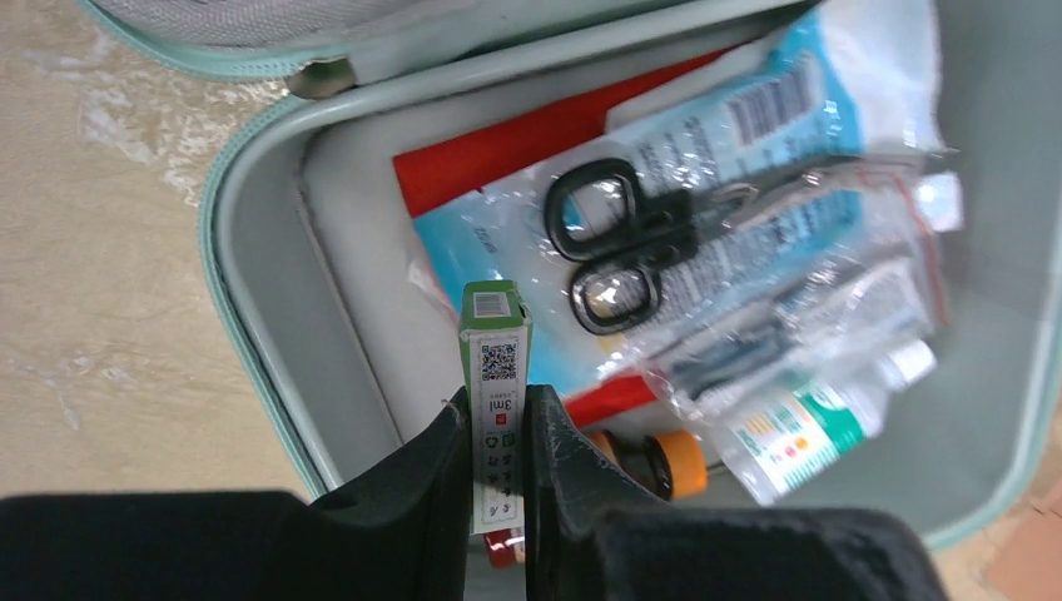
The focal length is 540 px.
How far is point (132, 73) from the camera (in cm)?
17.4
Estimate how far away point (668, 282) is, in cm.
18.9
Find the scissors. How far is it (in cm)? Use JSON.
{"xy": [676, 219], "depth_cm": 17.4}
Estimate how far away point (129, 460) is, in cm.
22.4
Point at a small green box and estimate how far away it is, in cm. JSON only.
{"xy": [496, 318], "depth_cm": 11.1}
